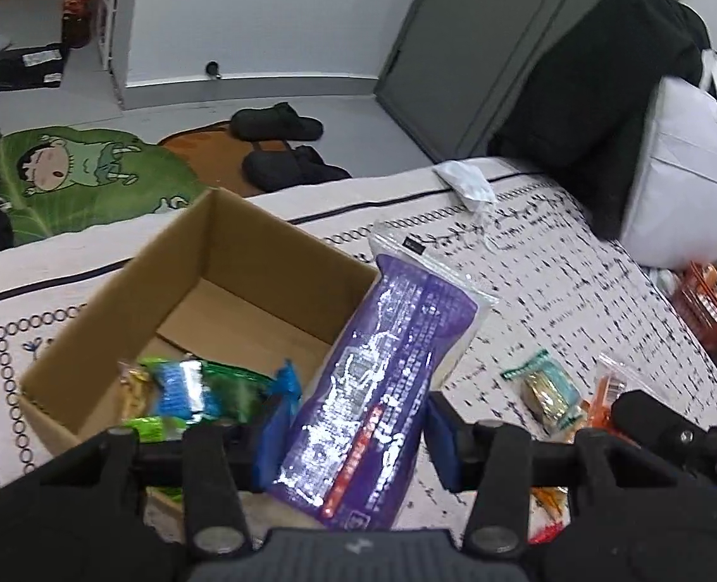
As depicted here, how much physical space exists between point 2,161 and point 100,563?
1250 mm

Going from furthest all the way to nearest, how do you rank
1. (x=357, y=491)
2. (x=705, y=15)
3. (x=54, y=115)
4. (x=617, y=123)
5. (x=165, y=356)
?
1. (x=54, y=115)
2. (x=705, y=15)
3. (x=617, y=123)
4. (x=165, y=356)
5. (x=357, y=491)

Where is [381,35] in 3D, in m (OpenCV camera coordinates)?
(0.081, -0.882, 1.452)

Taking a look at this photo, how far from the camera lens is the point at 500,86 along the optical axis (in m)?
1.234

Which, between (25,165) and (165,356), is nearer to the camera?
(165,356)

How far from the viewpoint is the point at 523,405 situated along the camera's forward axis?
402 millimetres

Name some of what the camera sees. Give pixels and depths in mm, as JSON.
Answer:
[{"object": "open cardboard box", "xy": [123, 312], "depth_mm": 271}, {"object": "white face mask", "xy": [468, 182], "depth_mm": 531}, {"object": "white bag", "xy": [699, 173], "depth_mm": 551}, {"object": "long purple snack pack", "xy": [383, 375], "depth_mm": 140}, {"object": "green cartoon rug", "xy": [92, 179], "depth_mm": 962}]

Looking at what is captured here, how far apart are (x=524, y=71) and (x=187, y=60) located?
959 millimetres

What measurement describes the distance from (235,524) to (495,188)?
601 mm

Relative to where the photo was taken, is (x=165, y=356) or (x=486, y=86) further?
(x=486, y=86)

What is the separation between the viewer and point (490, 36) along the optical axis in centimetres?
121.2

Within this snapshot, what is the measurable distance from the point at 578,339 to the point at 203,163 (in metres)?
0.981

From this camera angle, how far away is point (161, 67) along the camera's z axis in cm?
115.0

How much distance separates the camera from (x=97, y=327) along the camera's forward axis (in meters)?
0.243

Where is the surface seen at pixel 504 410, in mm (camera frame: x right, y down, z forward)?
(129, 106, 393)

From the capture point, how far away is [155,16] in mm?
1010

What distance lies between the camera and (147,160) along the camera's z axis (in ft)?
3.483

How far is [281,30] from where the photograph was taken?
1.258 metres
